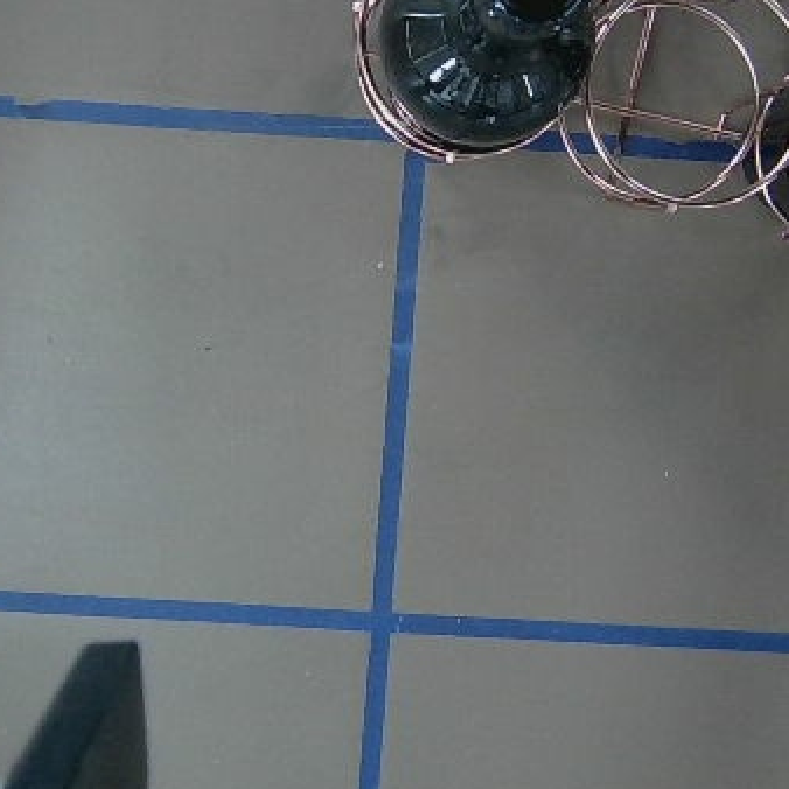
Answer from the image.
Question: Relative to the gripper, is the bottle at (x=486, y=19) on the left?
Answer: no

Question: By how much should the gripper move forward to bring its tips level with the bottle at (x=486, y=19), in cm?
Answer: 11.8 cm from the fingertips.

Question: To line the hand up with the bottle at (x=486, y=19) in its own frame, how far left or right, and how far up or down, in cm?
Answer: The gripper should go 1.3 cm to the right and 10.8 cm up.

